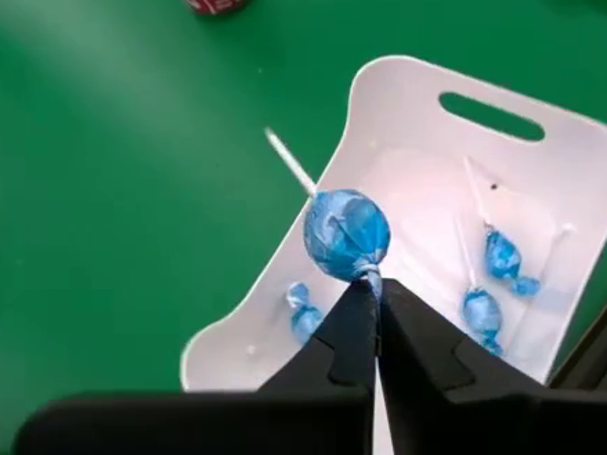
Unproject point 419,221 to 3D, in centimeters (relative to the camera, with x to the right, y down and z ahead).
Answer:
(7.2, -0.3, 27.2)

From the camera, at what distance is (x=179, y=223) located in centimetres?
31.8

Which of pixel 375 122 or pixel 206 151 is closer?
pixel 375 122

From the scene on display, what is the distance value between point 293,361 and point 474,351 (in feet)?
0.09

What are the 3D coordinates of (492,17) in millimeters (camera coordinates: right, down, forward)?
(138, -154, 317)

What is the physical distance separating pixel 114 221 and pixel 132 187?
1.12 inches

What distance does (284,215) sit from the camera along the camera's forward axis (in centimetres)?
30.2

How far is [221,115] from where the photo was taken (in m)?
0.34

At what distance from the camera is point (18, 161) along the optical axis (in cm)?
37.1

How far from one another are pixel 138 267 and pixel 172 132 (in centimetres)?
10.6

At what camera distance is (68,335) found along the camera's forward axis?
1.012 feet

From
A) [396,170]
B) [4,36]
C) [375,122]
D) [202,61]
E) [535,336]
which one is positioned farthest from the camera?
[4,36]

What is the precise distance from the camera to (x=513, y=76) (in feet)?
0.97

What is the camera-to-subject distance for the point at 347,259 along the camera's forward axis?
11.0 centimetres

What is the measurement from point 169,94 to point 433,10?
214mm

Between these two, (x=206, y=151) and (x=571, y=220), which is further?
(x=206, y=151)

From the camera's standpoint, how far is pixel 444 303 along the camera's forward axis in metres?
0.25

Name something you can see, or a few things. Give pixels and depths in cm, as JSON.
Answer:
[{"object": "white bin", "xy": [407, 105], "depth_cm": 24.9}, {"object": "blue-wrapped lollipop", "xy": [347, 231], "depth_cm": 11.1}]
